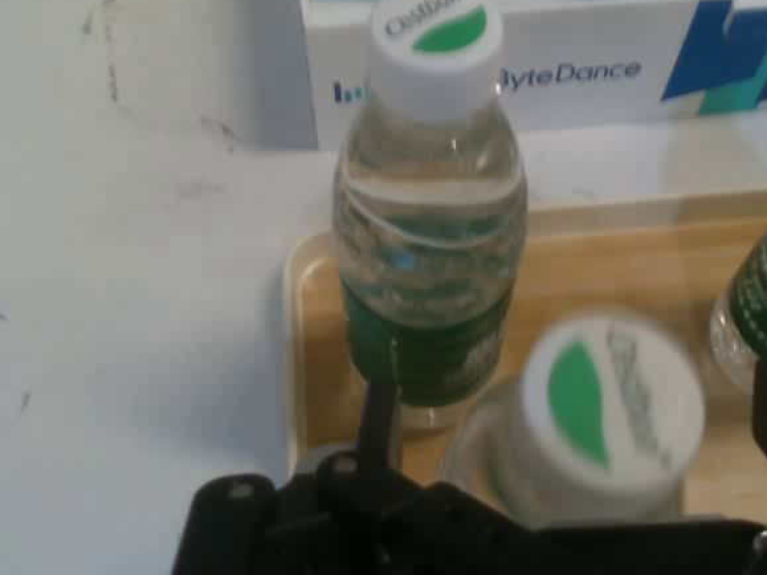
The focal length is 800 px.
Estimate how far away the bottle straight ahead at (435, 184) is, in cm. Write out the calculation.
Actual size ≈ 5.4 cm
Edges: (334, 184), (526, 184)
Size in pixels = 526 − 334 = 192 px
Depth = focal length × actual size / size in pixels = 800 × 5.4 / 192 = 22.5 cm
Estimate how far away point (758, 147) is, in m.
0.425
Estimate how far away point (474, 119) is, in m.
0.193
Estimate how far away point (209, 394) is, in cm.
33.3
